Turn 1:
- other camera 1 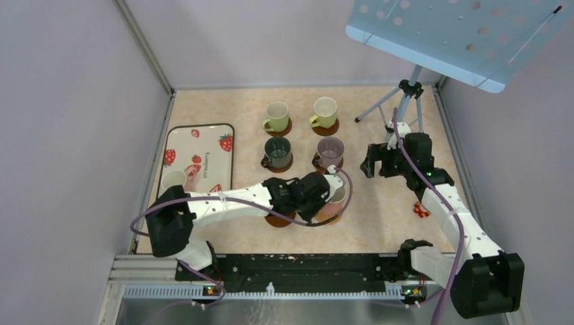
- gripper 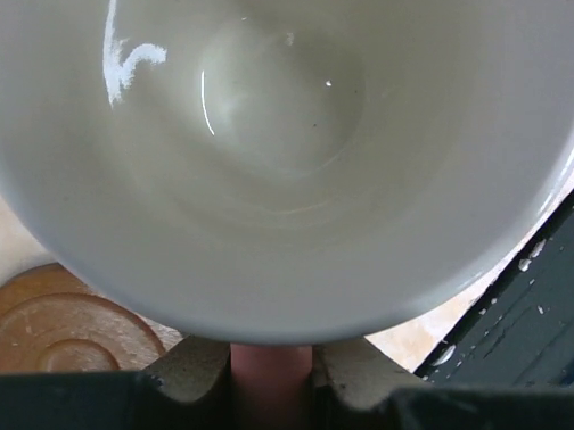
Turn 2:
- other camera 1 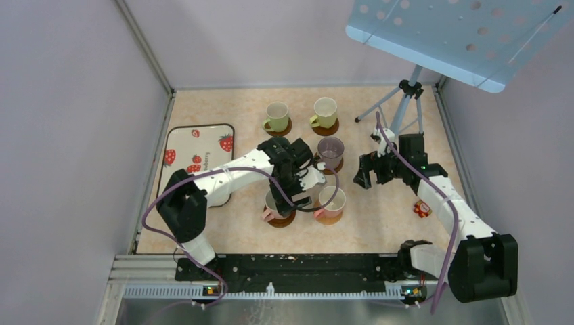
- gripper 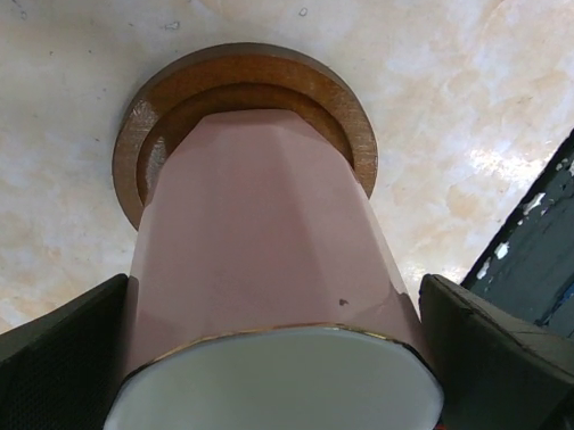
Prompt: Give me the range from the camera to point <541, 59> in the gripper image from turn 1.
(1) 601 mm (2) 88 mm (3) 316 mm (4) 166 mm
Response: 2

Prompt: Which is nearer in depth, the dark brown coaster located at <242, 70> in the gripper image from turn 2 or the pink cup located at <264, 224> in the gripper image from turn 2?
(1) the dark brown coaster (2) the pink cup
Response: 2

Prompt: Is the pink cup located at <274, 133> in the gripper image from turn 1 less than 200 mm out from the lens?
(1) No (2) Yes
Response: 2

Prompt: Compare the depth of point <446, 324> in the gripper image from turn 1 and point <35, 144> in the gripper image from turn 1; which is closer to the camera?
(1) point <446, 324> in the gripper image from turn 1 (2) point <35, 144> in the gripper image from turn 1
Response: 2

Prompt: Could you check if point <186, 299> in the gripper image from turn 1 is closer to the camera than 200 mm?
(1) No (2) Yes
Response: 2

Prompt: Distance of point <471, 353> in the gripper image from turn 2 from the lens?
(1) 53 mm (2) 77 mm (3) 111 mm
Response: 3

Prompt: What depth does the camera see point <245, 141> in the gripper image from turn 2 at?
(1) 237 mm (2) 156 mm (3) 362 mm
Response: 2

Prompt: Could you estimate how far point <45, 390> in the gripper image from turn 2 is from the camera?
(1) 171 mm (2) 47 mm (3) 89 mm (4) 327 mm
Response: 3

